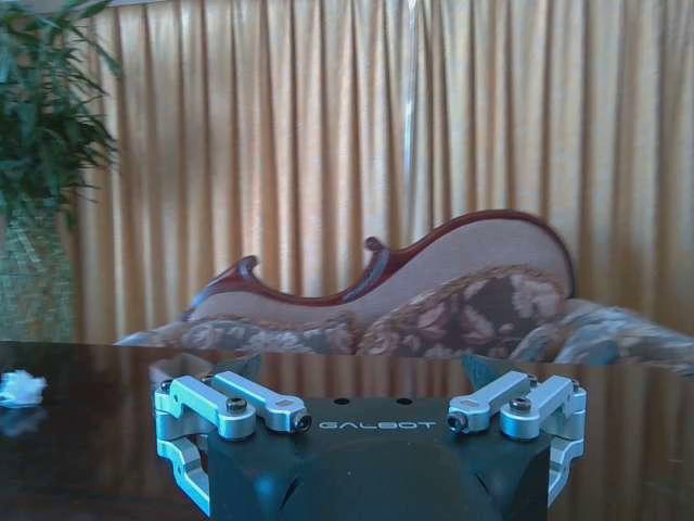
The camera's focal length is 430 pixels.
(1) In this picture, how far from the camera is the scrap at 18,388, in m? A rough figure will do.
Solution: Roughly 0.46 m from the viewpoint.
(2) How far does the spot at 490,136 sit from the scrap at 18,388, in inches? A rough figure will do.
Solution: They're about 88 in apart.
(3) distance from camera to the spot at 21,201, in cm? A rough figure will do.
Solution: Depth: 186 cm.
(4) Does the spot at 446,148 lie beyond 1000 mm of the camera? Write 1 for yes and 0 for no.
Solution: 1
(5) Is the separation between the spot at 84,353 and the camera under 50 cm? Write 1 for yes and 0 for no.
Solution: 0
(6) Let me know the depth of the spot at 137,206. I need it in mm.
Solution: Roughly 2531 mm.
